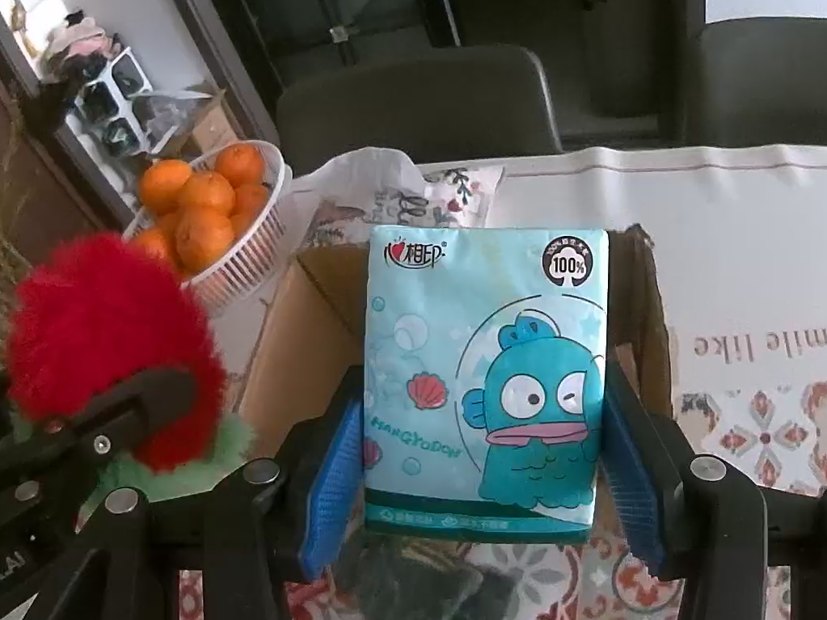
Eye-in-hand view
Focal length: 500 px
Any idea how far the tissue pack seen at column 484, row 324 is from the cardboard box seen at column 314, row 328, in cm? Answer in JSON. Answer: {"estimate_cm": 27}
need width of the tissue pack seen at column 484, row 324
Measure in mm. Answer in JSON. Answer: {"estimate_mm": 49}
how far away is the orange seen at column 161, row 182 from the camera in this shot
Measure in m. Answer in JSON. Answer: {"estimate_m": 0.54}
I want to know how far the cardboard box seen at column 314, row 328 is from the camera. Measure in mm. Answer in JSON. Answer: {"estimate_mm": 341}
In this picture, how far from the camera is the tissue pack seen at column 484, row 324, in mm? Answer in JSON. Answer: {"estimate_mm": 99}
